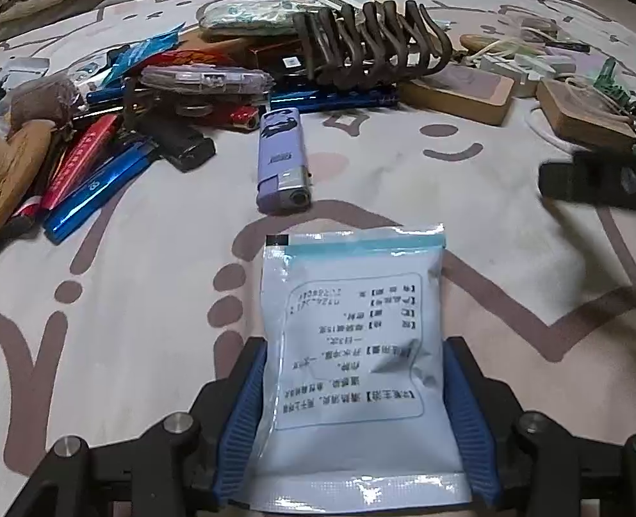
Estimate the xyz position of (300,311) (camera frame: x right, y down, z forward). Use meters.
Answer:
(-0.006, 0.017, 0.122)

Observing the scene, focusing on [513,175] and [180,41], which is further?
[180,41]

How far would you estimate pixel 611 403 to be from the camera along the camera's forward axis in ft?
0.315

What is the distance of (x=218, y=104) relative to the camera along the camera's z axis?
0.221 meters

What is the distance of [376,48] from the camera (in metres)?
0.211

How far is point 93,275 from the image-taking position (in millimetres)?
148

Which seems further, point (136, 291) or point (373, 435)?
point (136, 291)

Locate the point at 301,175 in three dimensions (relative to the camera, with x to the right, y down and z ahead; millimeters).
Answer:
(-7, -36, 171)

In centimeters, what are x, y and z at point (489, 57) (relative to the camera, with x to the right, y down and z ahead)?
(13.2, -15.9, 25.9)

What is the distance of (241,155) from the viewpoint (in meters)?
0.201

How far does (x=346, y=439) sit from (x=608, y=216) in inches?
6.65

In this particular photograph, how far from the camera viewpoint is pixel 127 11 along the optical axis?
487 mm

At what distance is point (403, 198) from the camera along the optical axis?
0.171 metres

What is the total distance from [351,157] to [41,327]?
0.164m

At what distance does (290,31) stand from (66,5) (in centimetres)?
61.9

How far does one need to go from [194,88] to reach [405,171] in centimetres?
12.7

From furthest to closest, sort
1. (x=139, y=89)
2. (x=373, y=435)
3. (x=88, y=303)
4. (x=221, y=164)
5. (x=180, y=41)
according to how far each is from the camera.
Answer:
(x=180, y=41) → (x=139, y=89) → (x=221, y=164) → (x=88, y=303) → (x=373, y=435)

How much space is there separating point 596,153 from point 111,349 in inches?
6.95

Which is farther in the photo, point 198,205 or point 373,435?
point 198,205

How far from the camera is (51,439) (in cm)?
9.8

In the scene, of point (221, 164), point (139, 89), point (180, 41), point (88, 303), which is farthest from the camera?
point (180, 41)

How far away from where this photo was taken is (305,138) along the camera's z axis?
208 millimetres

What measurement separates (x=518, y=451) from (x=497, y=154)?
0.172 meters
